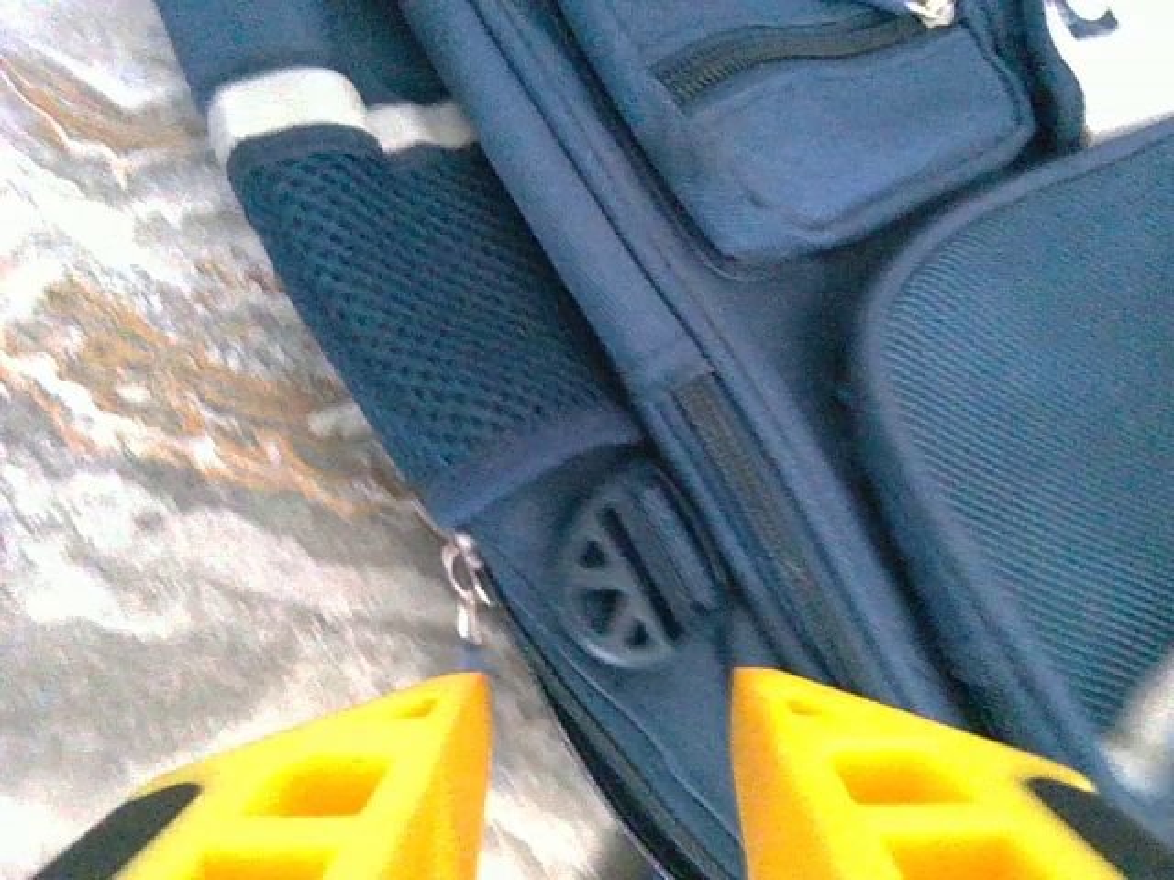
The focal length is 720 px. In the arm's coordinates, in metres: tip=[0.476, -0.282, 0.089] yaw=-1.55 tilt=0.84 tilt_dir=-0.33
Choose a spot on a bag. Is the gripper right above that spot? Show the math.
Bag: at (804, 395)
Where the gripper would land: (498, 700)
Gap right in the image: about 0.046 m
Gap up in the image: about 0.056 m
Image right, in the arm's axes = (cos(yaw), sin(yaw)) = (cos(-1.55), sin(-1.55)) = (0.021, -1.000)
Image up, in the arm's axes = (-sin(yaw), cos(yaw)) = (1.000, 0.021)
Move = gap right * image right + gap up * image up = 0.046 * (0.021, -1.000) + 0.056 * (1.000, 0.021) = (0.057, -0.045) m
New position = tip + move = (0.476, -0.282) + (0.057, -0.045) = (0.533, -0.327) m
Length of the move = sqrt(0.057^2 + (-0.045)^2) = 0.073 m
Lined up (within 0.02 m)? 0.073 >= 0.02, so no
